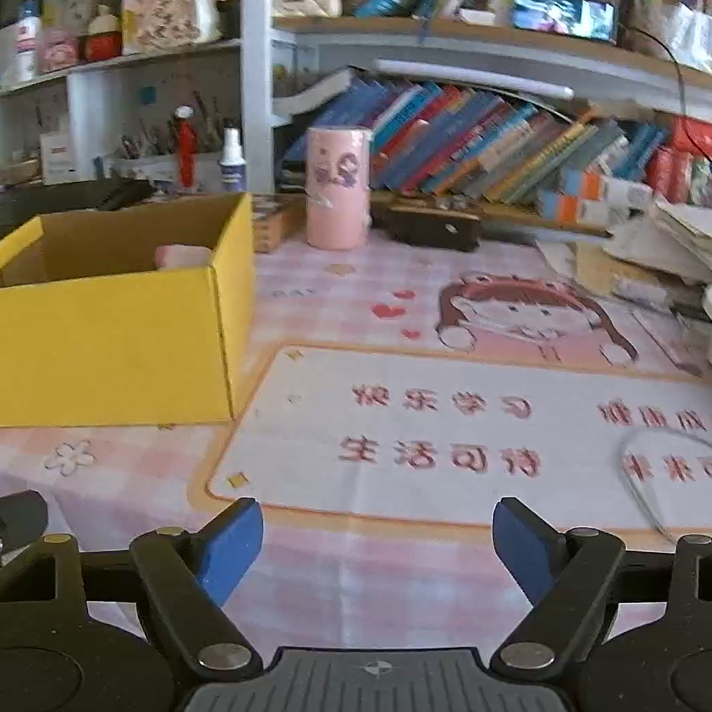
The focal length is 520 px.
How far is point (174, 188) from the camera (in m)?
0.884
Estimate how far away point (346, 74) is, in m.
0.685
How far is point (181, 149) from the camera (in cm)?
74.7
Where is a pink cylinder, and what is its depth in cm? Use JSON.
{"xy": [337, 186], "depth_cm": 61.9}
